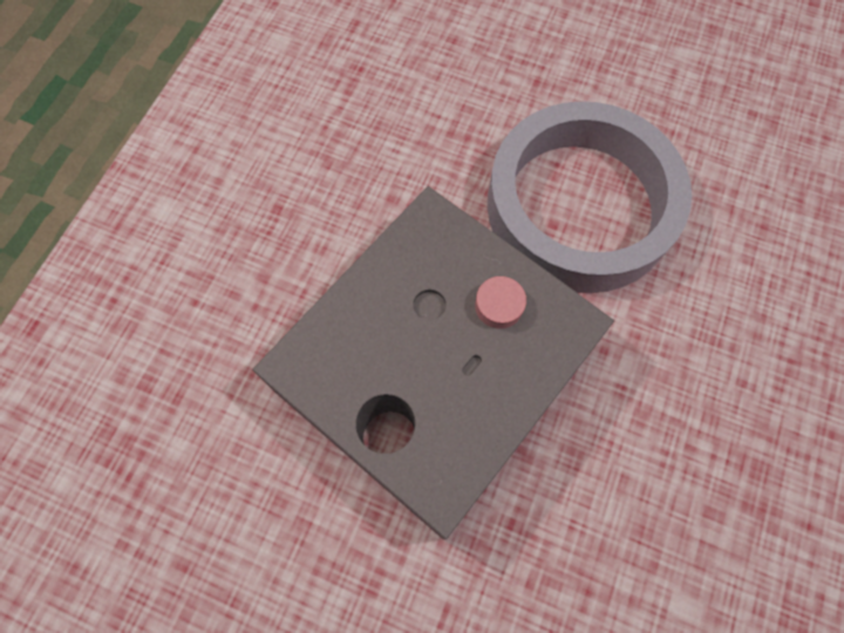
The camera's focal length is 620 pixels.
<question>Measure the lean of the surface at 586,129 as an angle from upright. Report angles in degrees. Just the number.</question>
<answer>0</answer>
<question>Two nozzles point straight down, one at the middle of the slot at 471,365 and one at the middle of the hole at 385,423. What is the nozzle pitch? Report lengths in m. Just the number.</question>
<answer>0.043</answer>
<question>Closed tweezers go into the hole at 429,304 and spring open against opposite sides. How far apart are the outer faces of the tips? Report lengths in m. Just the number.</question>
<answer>0.015</answer>
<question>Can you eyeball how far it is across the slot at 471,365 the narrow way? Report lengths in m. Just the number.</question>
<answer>0.005</answer>
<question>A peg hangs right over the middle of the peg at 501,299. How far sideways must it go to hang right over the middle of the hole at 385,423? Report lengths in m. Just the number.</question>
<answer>0.070</answer>
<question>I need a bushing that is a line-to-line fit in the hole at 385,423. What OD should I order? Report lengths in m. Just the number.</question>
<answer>0.024</answer>
